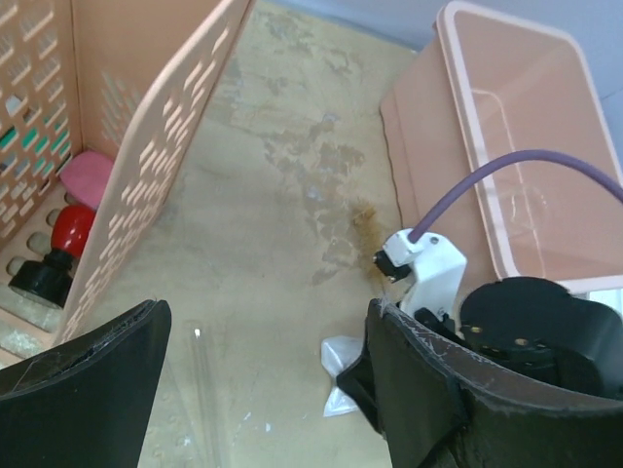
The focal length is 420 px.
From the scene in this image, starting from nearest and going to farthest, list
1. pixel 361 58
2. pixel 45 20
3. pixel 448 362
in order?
pixel 448 362, pixel 45 20, pixel 361 58

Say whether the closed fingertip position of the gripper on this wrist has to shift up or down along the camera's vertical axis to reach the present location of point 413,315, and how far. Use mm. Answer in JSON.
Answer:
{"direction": "down", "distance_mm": 29}

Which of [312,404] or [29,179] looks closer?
[29,179]

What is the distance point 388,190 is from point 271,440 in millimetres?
299

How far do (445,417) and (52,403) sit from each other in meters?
0.072

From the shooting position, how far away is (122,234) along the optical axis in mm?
224

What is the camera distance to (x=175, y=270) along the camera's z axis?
14.47 inches

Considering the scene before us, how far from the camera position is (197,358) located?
1.169ft

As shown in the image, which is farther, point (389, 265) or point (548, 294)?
point (389, 265)

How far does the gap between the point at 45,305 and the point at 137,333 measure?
25.6cm

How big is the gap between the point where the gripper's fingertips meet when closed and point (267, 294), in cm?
25.6

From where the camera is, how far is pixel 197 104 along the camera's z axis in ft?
0.661

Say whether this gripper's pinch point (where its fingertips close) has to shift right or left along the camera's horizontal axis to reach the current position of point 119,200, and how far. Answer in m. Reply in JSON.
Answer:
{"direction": "left", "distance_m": 0.060}

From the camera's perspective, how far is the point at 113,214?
0.166m

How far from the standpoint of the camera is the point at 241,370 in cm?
37.0

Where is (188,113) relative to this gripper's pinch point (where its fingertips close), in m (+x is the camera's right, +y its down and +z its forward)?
(-0.041, -0.082, 0.044)

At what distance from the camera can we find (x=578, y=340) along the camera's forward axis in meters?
0.188

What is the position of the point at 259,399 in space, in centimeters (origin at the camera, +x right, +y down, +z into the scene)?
(-4.7, 14.8, 37.1)

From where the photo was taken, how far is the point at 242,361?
1.224ft

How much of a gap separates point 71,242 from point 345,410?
0.286m

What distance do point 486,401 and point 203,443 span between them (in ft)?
1.097

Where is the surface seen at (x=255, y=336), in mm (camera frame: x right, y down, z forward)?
(-52, 95, 385)

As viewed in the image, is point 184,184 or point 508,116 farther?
point 508,116

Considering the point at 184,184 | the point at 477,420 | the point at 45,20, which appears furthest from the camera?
the point at 184,184

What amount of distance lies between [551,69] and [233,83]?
37.8cm

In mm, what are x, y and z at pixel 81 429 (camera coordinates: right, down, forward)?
(-47, 40, 82)

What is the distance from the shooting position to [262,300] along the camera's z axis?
0.396m
